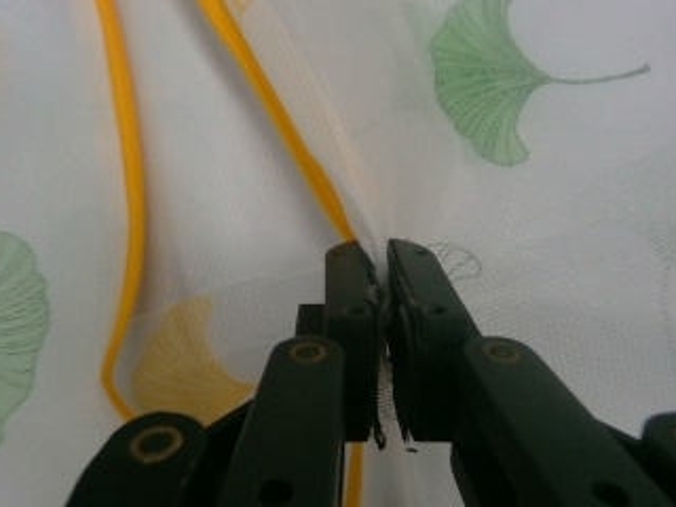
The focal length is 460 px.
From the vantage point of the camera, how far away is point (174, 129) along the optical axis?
0.440 feet

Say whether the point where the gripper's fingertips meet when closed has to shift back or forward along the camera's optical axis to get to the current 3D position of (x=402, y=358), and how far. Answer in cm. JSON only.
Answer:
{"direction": "back", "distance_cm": 2.8}

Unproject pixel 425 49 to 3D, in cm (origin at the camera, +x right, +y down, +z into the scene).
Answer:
(2.6, -6.0, 13.5)

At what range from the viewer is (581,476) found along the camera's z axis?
4.7cm

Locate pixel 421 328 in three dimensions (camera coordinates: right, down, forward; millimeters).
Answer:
(14, 12, 76)

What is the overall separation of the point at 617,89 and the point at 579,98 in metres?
0.011

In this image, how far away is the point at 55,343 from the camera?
128mm

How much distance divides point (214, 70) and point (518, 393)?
121 mm

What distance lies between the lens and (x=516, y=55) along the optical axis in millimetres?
135

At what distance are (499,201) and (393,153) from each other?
0.107 feet

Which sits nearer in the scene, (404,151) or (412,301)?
(412,301)

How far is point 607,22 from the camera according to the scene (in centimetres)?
13.5

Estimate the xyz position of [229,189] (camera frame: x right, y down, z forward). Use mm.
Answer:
(-31, -18, 131)

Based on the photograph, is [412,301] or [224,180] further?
[224,180]

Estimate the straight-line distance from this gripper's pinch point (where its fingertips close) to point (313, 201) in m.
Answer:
0.031

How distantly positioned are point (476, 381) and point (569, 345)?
0.073 metres

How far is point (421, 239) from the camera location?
0.128m

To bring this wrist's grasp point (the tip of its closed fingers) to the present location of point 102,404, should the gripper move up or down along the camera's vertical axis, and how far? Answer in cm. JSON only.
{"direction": "down", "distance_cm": 3.5}

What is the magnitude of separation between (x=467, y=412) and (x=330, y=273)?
3.7cm

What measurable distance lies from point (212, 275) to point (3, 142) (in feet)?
0.253

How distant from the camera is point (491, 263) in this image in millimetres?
127

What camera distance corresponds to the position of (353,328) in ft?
0.257

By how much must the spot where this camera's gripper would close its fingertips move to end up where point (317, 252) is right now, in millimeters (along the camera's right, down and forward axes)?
(-14, -7, 12)

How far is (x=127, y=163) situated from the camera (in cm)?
13.3
